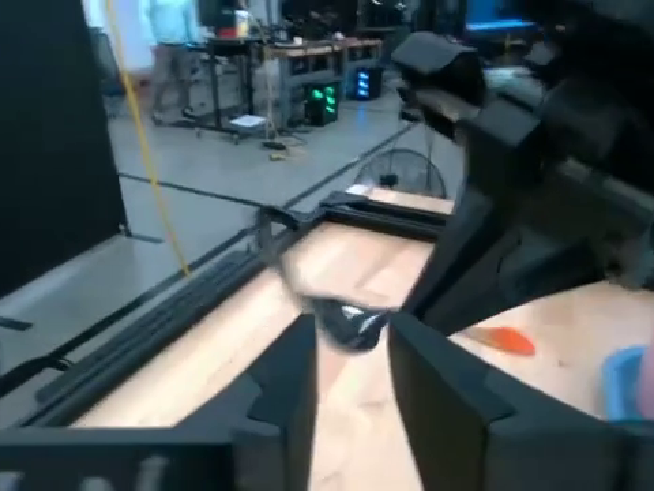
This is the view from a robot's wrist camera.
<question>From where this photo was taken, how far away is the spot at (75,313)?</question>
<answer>1916 mm, roughly.</answer>
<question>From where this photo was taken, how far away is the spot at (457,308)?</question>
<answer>156 mm, roughly.</answer>
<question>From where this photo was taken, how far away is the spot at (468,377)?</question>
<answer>72 mm, roughly.</answer>
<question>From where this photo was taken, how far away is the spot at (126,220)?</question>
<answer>2663 mm, roughly.</answer>
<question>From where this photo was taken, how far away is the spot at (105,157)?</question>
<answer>2429 mm, roughly.</answer>
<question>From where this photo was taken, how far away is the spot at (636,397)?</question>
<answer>357 mm, roughly.</answer>
